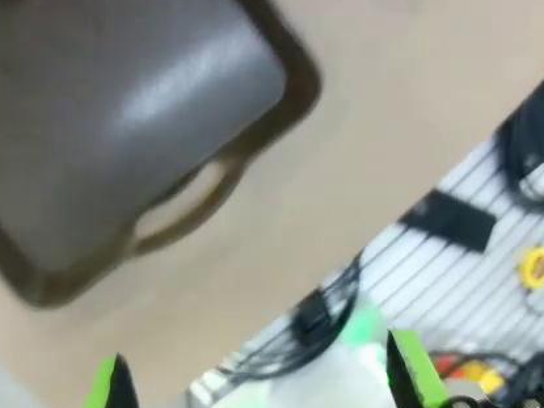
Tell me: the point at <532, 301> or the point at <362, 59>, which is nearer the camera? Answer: the point at <362, 59>
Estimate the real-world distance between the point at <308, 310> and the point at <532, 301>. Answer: 15.7 inches
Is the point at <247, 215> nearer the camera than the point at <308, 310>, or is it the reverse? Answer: the point at <247, 215>
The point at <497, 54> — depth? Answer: 16.2 inches
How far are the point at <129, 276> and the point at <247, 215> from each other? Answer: 4.2 inches
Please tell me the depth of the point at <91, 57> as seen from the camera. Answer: 12.7 inches
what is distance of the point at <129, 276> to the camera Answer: 14.2 inches
